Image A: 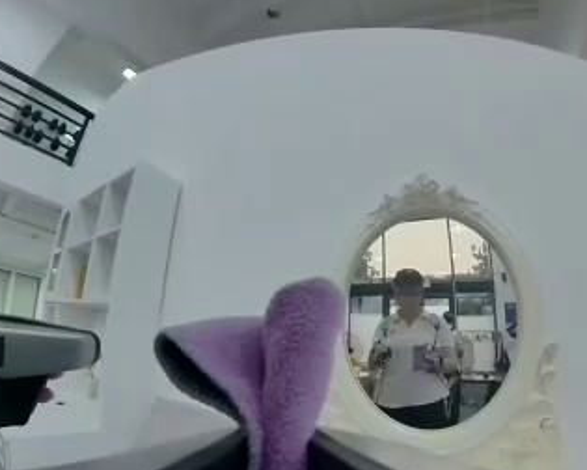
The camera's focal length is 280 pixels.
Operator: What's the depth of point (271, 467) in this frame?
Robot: 7.7 cm
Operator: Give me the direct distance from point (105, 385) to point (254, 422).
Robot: 114.4 cm
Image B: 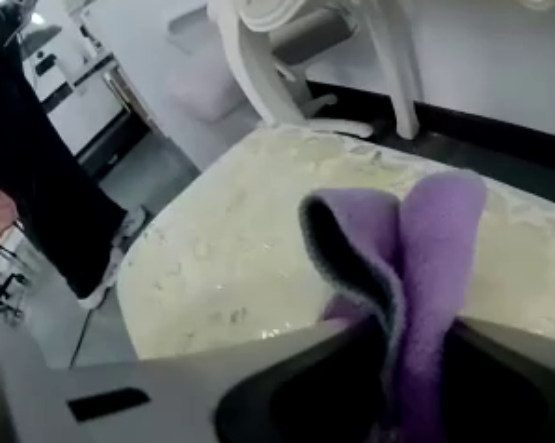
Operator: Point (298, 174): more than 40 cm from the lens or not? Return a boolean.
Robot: false
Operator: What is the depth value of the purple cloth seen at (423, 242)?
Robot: 8.4 cm
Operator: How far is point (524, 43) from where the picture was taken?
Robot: 33.9 cm
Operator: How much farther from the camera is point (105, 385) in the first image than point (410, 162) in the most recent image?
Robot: 65.9 cm
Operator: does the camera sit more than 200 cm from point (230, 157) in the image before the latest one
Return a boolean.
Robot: false
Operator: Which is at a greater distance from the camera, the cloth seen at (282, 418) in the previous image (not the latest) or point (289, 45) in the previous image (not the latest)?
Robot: point (289, 45) in the previous image (not the latest)
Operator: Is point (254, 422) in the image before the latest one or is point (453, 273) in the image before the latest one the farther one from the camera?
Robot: point (453, 273) in the image before the latest one
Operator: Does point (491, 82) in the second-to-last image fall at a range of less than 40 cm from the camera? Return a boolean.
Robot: false
